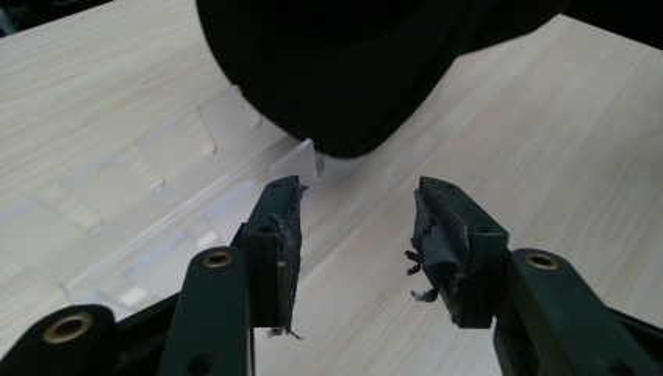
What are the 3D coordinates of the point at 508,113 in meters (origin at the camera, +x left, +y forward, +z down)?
(-0.159, 0.303, -0.067)

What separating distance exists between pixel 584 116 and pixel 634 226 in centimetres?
11.4

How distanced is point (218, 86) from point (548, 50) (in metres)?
0.349

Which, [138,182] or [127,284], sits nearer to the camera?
[127,284]

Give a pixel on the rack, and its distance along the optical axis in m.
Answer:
(155, 180), 0.211 m

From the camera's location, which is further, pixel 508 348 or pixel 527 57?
pixel 527 57

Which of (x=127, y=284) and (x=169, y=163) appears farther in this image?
(x=169, y=163)

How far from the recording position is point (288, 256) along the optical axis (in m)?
0.084

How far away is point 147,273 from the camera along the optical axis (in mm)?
148

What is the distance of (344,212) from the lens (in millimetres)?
236

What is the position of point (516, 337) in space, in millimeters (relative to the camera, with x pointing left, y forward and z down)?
(-38, 69, 30)

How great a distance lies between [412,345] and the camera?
0.186 meters

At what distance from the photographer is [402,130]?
285 millimetres

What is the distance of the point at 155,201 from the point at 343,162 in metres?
0.128

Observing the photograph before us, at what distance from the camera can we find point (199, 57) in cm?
33.7

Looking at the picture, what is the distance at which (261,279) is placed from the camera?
7.8cm

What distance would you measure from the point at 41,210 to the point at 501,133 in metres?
0.315

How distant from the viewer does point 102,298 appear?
0.138 m
